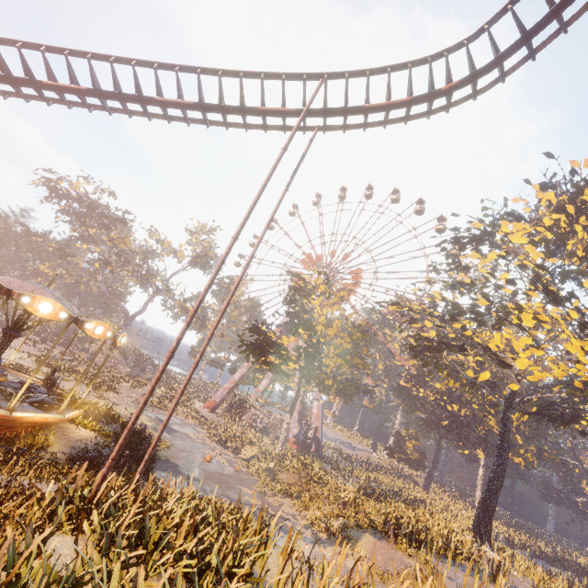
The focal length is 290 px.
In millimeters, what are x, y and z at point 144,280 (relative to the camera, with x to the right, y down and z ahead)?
(-30437, -2716, 59938)

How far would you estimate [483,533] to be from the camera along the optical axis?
847 inches

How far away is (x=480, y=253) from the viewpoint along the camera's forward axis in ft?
90.2

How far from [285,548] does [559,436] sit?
87220mm

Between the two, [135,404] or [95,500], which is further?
[135,404]

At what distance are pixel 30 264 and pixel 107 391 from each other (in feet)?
244

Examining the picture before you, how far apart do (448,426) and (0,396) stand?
5934 centimetres

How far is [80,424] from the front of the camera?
14008mm

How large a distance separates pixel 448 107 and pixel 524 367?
18.3m

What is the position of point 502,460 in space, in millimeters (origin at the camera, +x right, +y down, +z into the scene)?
(16247, 13019, 22953)

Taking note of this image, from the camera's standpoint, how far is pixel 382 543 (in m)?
14.5

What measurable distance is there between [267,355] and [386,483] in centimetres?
2960

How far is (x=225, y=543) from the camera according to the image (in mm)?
7309

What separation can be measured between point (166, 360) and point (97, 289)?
67.2m

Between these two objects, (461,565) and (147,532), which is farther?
(461,565)

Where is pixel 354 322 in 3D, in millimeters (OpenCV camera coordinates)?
(5821, 2799, 28438)

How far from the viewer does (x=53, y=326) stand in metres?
45.9

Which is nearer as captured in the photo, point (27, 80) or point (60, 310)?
point (60, 310)

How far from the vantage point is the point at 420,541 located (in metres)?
15.7

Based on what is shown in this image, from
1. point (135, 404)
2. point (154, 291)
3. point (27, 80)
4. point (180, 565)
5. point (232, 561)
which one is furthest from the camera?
point (154, 291)

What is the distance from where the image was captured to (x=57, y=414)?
1138 centimetres

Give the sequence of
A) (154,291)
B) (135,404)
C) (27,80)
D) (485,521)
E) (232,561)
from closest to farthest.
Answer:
(232,561) < (27,80) < (485,521) < (135,404) < (154,291)

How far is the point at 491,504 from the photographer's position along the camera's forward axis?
865 inches
